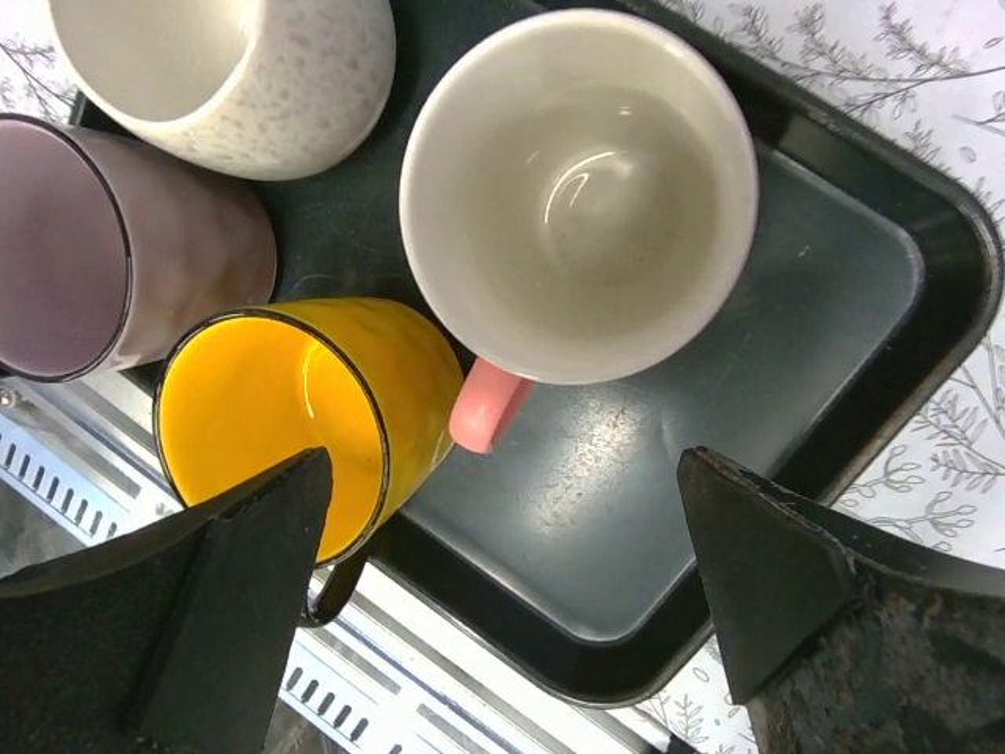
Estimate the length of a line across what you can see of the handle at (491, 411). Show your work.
Physical size ≈ 1.7 cm
Edge pixels: (458, 395), (511, 421)
Size in pixels = √((511 − 458)² + (421 − 395)²) = 59 px
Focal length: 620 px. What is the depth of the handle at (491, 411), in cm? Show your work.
Distance from the camera = focal length × physical size / size in pixels = 620 × 1.7 / 59 = 17.9 cm
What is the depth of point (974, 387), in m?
0.216
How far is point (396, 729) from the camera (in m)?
0.316
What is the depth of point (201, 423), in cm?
21.8
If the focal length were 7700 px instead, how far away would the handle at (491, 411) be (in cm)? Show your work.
Distance from the camera = focal length × physical size / size in pixels = 7700 × 1.7 / 59 = 221.9 cm
